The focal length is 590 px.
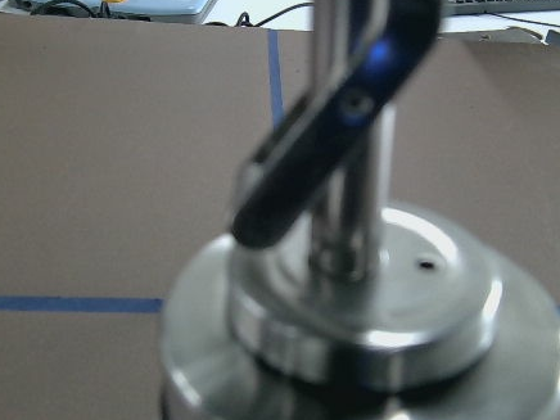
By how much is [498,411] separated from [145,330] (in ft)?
0.70

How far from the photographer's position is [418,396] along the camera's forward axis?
0.12 metres

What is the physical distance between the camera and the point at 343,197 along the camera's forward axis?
12.1 centimetres

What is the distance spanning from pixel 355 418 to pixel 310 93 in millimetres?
64

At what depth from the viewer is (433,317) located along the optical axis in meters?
0.12

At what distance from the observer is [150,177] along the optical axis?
0.41 meters

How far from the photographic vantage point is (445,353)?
11.7 centimetres

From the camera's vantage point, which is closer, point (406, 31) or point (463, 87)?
point (406, 31)

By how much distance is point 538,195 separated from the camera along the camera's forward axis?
0.42 m

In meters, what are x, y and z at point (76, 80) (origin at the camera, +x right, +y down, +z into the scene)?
(-0.175, -0.112, 0.511)

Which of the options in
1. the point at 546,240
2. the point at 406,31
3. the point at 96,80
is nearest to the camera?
the point at 406,31

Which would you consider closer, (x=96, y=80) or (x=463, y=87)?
(x=96, y=80)

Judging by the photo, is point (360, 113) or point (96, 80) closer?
point (360, 113)

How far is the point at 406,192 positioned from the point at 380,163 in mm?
304

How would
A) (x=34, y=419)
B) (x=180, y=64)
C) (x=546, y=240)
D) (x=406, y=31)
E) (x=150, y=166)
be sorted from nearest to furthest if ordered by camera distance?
(x=406, y=31) < (x=34, y=419) < (x=546, y=240) < (x=150, y=166) < (x=180, y=64)

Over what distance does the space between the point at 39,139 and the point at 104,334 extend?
0.653 feet

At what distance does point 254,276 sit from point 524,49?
61.9cm

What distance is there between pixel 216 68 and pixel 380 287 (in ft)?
1.50

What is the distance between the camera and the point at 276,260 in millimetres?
134

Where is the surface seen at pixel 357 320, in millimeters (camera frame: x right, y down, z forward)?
(15, 22, 118)

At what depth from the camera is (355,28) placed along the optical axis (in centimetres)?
10.5

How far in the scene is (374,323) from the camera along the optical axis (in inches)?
4.63

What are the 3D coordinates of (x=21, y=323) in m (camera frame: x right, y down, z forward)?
(-0.130, 0.057, 0.296)
